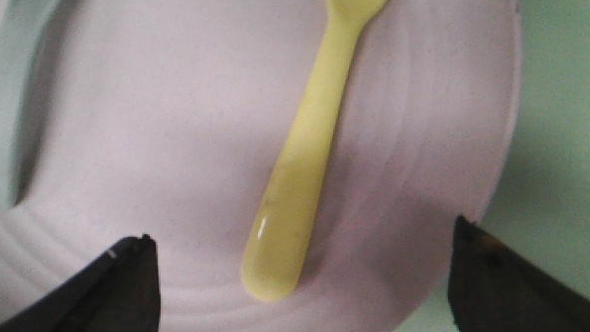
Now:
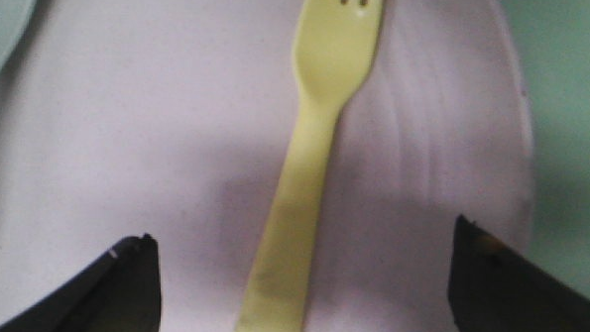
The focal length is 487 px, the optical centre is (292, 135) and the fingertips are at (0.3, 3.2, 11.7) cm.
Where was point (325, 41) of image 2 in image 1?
out of view
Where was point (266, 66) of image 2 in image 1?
out of view
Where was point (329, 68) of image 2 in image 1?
out of view
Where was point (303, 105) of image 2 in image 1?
[331, 20]
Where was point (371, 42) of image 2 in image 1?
out of view
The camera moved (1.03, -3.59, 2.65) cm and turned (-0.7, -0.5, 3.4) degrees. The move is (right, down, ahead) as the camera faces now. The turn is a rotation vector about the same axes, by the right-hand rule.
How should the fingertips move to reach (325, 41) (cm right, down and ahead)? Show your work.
In image 1: out of view, so can't triangulate
Depth ≈ 15.5 cm
Right of the camera = (x - centre x) * depth / focal length = (325 - 292) * 15.5 / 487 = 1.1 cm
Down from the camera = (y - centre y) * depth / focal length = (41 - 135) * 15.5 / 487 = -3.0 cm
Offset = (right, down, depth) - fingertips = (1.1, -3.0, 15.5) - (0.3, 3.2, 11.7) = (0.8, -6.2, 3.8) cm
Between the fingers? no
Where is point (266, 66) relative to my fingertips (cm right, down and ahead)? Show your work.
In image 1: out of view, so can't triangulate
Depth ≈ 16.3 cm
Right of the camera = (x - centre x) * depth / focal length = (266 - 292) * 16.3 / 487 = -0.9 cm
Down from the camera = (y - centre y) * depth / focal length = (66 - 135) * 16.3 / 487 = -2.3 cm
Offset = (right, down, depth) - fingertips = (-0.9, -2.3, 16.3) - (0.3, 3.2, 11.7) = (-1.2, -5.5, 4.6) cm
Between the fingers? no
